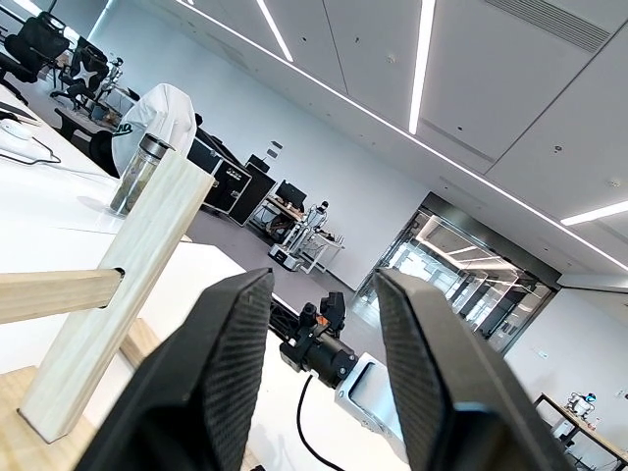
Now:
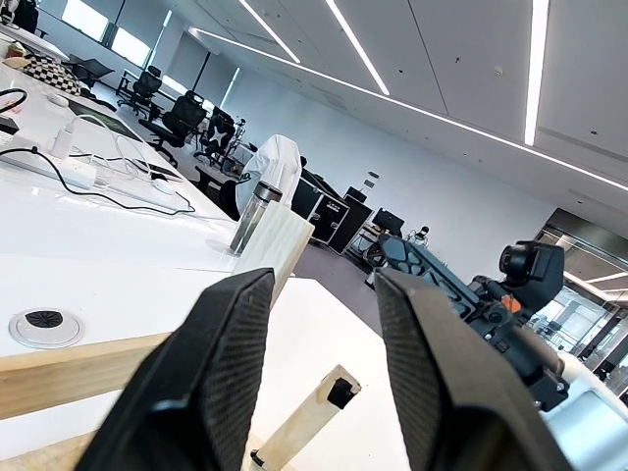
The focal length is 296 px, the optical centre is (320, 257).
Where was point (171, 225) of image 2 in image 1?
[29, 176]
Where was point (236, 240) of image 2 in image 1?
[119, 200]
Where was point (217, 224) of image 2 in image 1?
[90, 179]
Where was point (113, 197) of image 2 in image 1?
out of view
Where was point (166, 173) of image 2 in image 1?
[18, 113]
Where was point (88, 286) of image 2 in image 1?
out of view
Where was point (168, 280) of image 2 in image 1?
[31, 239]
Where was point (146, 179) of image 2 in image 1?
out of view
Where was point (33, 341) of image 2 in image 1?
out of view
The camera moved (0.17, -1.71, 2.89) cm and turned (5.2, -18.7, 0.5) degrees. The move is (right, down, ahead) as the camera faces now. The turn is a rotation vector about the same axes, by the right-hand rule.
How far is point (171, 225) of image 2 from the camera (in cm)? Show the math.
Match in image 1: (29, 176)
Lens distortion: small
Corrected for the turn = (29, 176) rotated by (-5.2, 18.7, -0.5) degrees = (179, 220)
Parallax in x = 179 - 171 = 8 px, too small to triangulate
Estimated depth ≈ 67.8 cm
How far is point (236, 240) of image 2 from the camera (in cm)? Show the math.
Match in image 1: (119, 200)
Lens distortion: small
Corrected for the turn = (119, 200) rotated by (-5.2, 18.7, -0.5) degrees = (239, 235)
Parallax in y = 235 - 240 = -5 px, too small to triangulate
Estimated depth ≈ 73.8 cm
